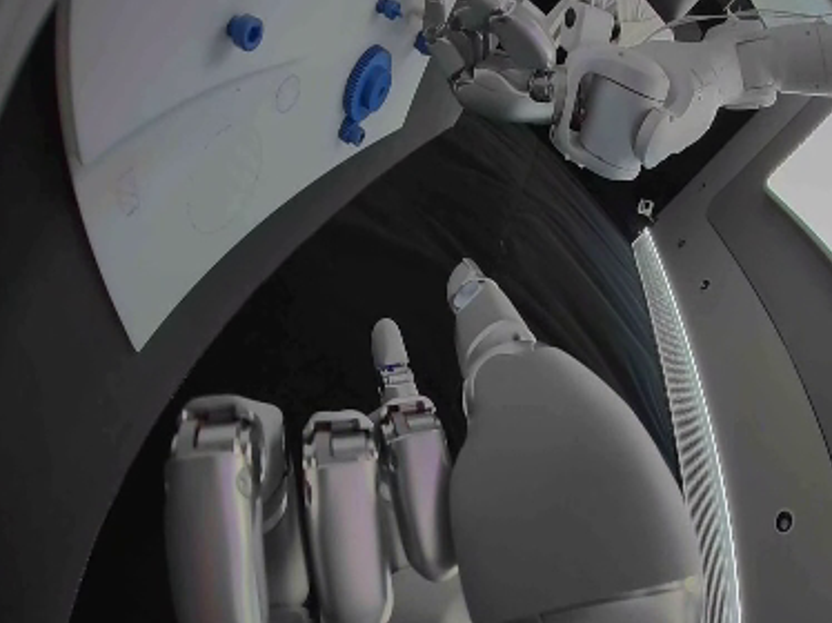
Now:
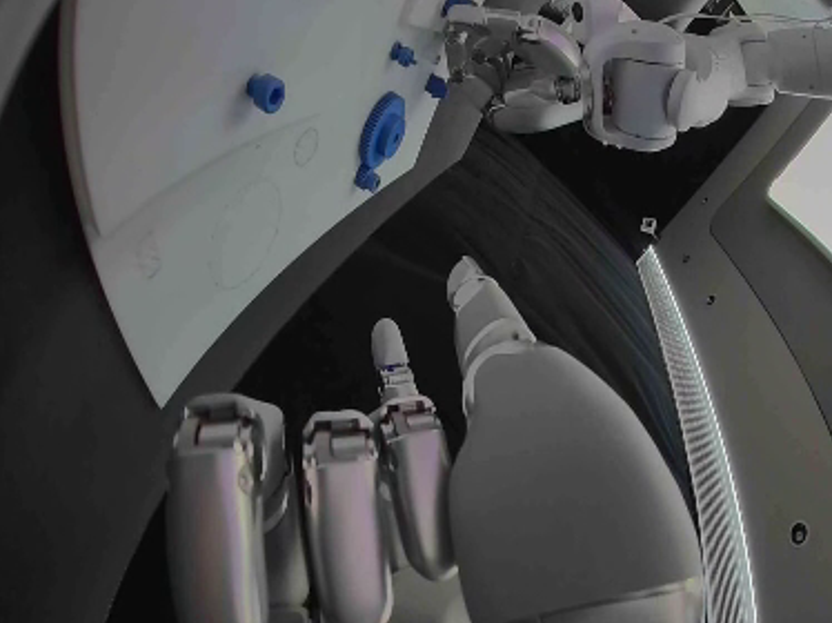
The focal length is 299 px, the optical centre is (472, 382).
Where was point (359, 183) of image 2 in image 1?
[343, 136]
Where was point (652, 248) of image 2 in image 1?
[648, 230]
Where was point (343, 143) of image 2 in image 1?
[327, 93]
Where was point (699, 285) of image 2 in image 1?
[694, 271]
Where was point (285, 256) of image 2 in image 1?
[266, 205]
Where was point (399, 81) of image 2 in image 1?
[385, 34]
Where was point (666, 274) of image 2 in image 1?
[661, 259]
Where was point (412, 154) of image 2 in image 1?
[401, 113]
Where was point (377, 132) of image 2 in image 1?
[361, 84]
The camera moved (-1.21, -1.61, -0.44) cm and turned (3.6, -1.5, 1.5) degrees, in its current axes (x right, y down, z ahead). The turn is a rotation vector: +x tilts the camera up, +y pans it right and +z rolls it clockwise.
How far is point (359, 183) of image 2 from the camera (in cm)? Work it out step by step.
Match in image 1: (343, 136)
Lens distortion: too large to triangulate
Depth ≈ 25.3 cm
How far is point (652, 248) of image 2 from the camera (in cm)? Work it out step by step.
Match in image 1: (648, 230)
Lens distortion: too large to triangulate
Depth ≈ 261.8 cm
